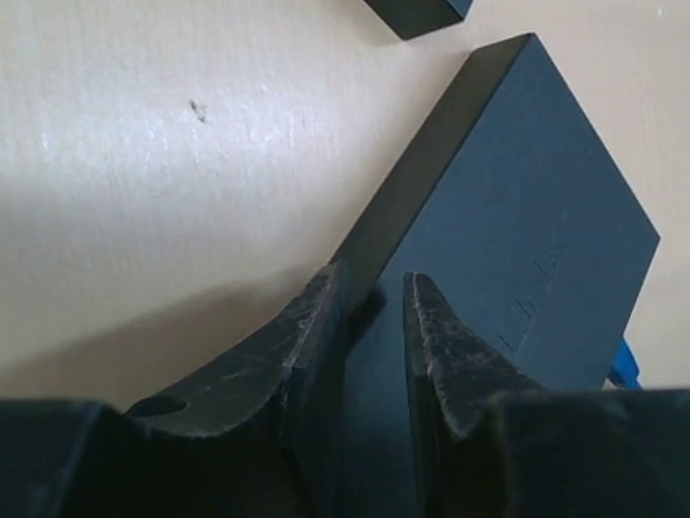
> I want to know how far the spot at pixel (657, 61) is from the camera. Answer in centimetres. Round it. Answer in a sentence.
The range from the camera to the spot at pixel (657, 61) is 28 centimetres.
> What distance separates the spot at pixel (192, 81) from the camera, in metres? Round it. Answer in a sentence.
Along the camera's viewing axis, the spot at pixel (192, 81) is 0.15 metres out.
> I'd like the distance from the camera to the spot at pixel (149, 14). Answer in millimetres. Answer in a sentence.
The estimated depth of the spot at pixel (149, 14) from the camera is 142 millimetres.
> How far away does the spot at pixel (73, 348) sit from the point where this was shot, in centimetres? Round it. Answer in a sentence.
Relative to the camera, the spot at pixel (73, 348) sits at a depth of 14 centimetres.
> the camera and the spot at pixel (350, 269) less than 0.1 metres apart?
No
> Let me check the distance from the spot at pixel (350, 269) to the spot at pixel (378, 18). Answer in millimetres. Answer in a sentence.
The actual distance between the spot at pixel (350, 269) and the spot at pixel (378, 18) is close to 74 millimetres.
